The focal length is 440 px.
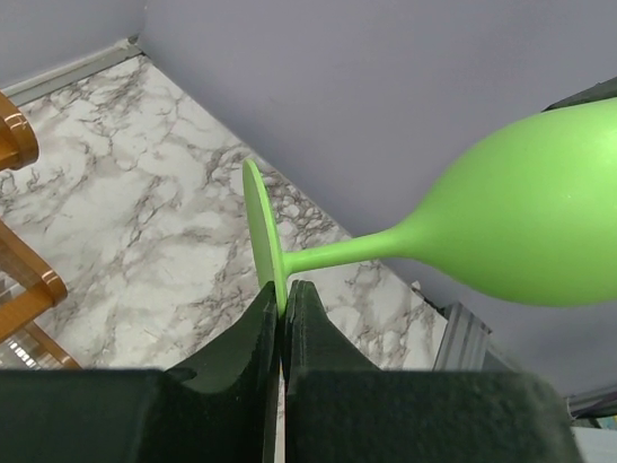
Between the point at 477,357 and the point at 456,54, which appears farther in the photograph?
the point at 477,357

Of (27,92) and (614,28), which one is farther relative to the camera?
(27,92)

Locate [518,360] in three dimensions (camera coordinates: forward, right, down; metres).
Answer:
(0.825, 0.396, 0.244)

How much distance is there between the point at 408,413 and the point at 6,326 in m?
0.360

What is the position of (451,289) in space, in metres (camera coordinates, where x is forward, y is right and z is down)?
(0.808, 0.263, 0.106)

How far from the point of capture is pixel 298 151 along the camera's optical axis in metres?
0.769

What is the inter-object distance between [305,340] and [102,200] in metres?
0.552

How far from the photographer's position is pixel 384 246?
16.4 centimetres

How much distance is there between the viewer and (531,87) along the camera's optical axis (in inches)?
21.68

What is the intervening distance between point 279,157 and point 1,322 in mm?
535

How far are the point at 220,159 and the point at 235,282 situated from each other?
21.5 centimetres

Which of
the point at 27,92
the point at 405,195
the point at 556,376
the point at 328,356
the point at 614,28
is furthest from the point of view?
the point at 556,376

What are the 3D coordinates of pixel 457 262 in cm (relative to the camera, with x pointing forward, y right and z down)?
(16.1, 5.4, 1.1)

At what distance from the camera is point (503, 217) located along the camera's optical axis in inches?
5.91

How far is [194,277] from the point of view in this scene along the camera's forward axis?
0.584m

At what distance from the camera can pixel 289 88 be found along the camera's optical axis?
2.325 ft

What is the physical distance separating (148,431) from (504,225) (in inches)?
5.65

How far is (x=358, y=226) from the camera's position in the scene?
2.625 ft

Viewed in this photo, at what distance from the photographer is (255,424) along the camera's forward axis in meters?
0.063

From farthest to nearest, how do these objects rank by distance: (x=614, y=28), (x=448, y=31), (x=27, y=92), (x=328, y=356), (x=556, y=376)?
(x=556, y=376) > (x=27, y=92) > (x=448, y=31) > (x=614, y=28) > (x=328, y=356)

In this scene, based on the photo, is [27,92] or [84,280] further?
[27,92]

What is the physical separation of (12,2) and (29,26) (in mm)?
46

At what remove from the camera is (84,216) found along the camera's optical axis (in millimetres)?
549
